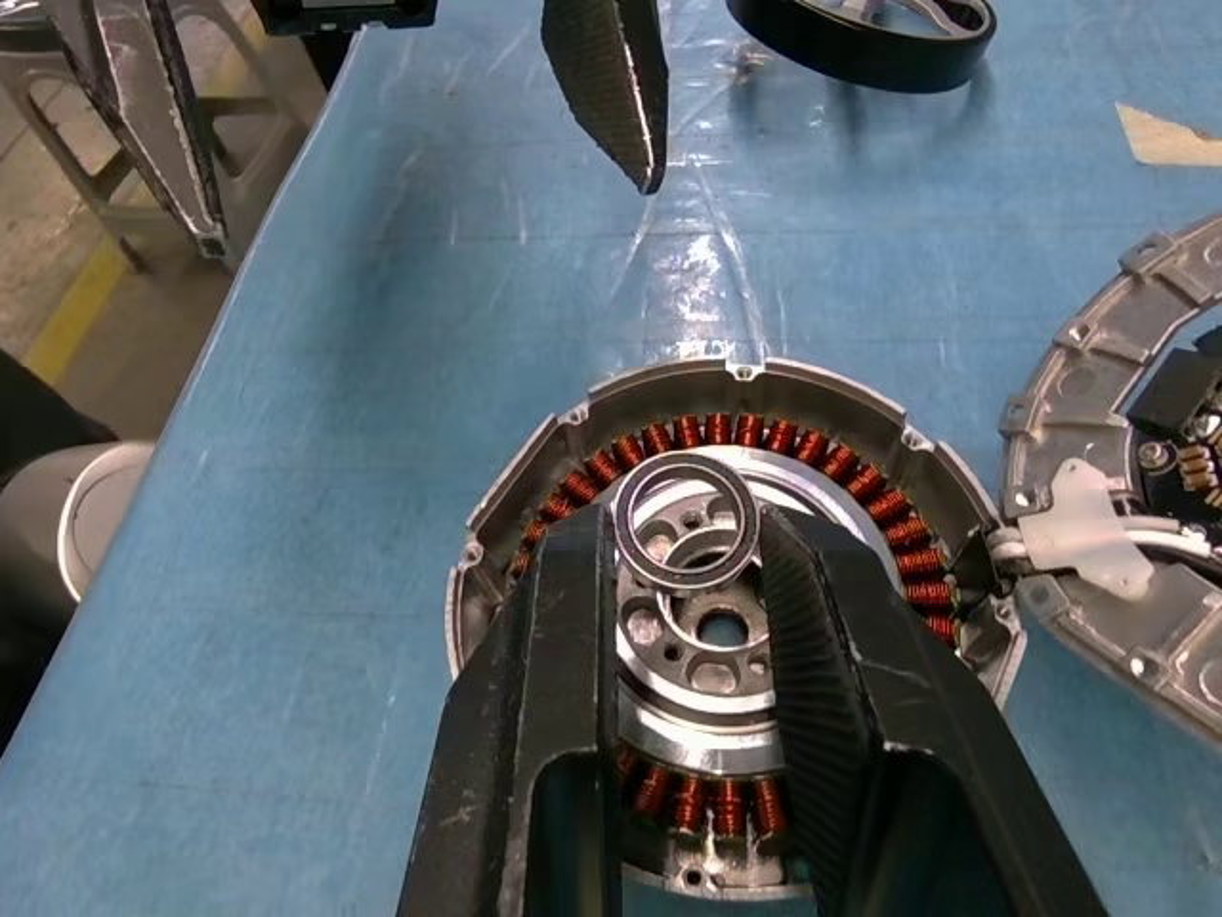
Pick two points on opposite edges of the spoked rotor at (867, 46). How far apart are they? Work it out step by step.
Real size ≈ 6.6 cm
Edges: (766, 46), (986, 46)
Apparent size = 986 - 766 = 220 px
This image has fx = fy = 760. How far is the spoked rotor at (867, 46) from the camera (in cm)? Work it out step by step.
Depth = focal length · real size / apparent size = 760 · 6.6 / 220 = 22.8 cm
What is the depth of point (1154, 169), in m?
0.217
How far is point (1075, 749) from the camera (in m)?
0.139
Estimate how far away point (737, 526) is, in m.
0.122
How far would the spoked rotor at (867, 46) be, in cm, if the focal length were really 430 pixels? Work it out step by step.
Depth = focal length · real size / apparent size = 430 · 6.6 / 220 = 12.9 cm
